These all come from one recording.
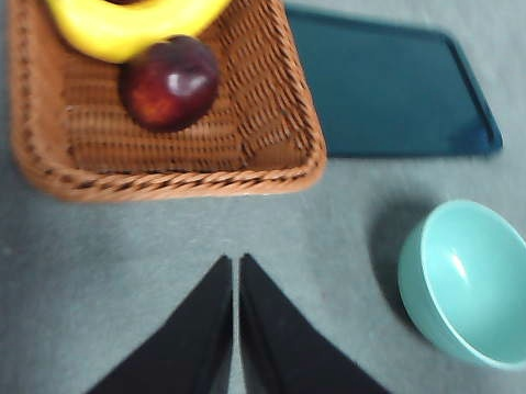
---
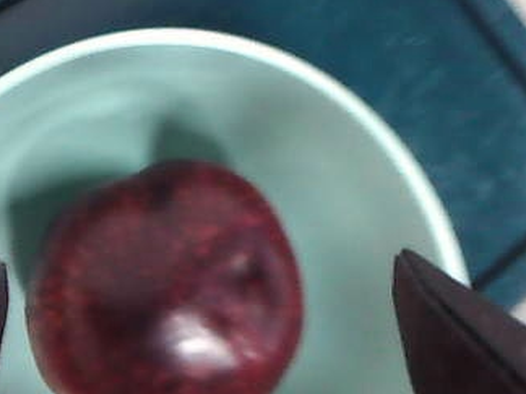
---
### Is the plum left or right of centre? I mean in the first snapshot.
left

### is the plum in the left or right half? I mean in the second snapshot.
left

